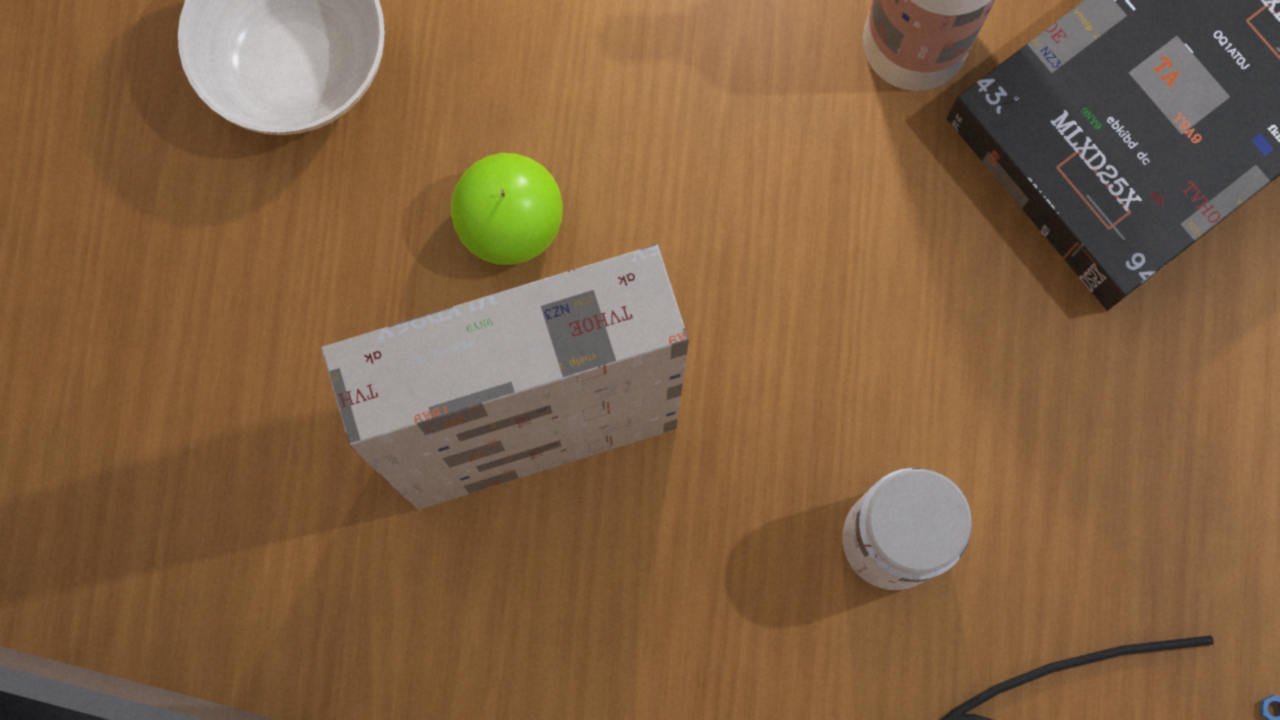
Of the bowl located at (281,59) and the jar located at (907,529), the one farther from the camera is the bowl.
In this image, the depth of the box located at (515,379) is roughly 3.3 ft.
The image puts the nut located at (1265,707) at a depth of 4.2 ft.
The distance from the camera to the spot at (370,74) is 4.3 ft.
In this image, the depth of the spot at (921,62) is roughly 4.3 ft.
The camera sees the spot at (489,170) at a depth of 4.2 ft.
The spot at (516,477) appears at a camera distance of 4.3 ft.
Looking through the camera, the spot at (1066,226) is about 4.3 ft away.
